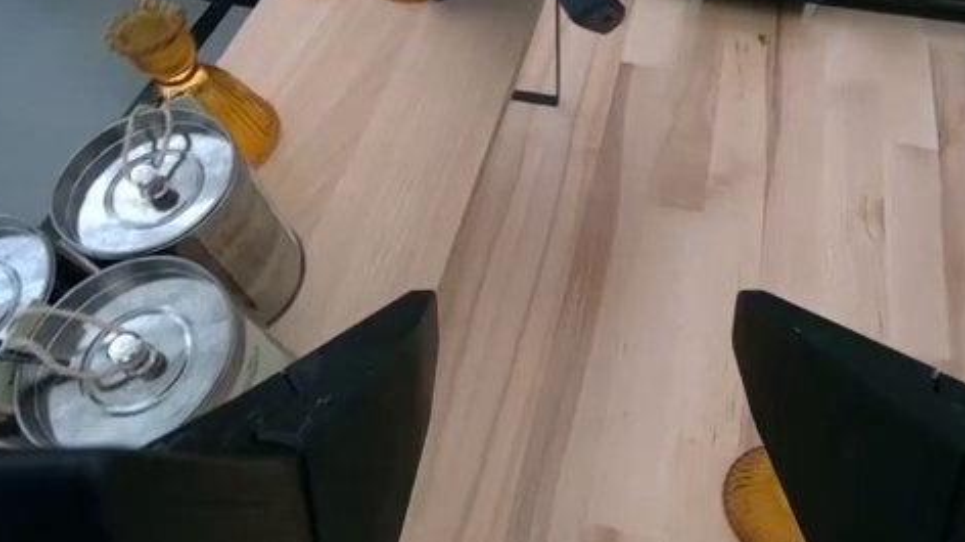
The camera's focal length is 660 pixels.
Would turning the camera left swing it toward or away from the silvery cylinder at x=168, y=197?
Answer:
toward
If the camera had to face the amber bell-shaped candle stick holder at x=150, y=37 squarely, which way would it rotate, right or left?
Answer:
left
